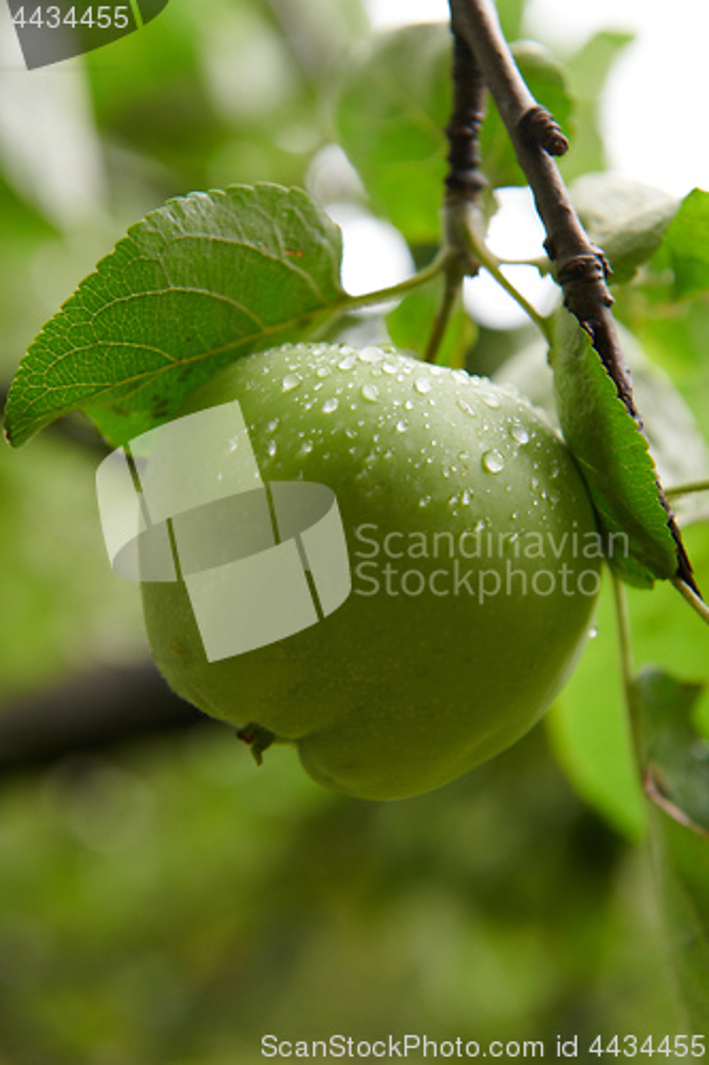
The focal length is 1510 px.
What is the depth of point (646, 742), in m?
0.303
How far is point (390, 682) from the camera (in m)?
0.234
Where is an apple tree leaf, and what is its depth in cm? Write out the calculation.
Pixel: (612, 459)
Edge pixels: (558, 312), (654, 580)
Size in the image = √((654 − 558)² + (580 − 312)²) = 285 px
True size ≈ 4.4 cm
Depth = focal length × true size / size in the image = 1510 × 4.4 / 285 = 23.3 cm
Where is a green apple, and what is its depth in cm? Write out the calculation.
Pixel: (416, 571)
Edge pixels: (382, 797), (420, 363)
Size in the image = √((420 − 382)² + (797 − 363)²) = 436 px
True size ≈ 6.8 cm
Depth = focal length × true size / size in the image = 1510 × 6.8 / 436 = 23.6 cm
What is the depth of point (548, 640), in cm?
24.2
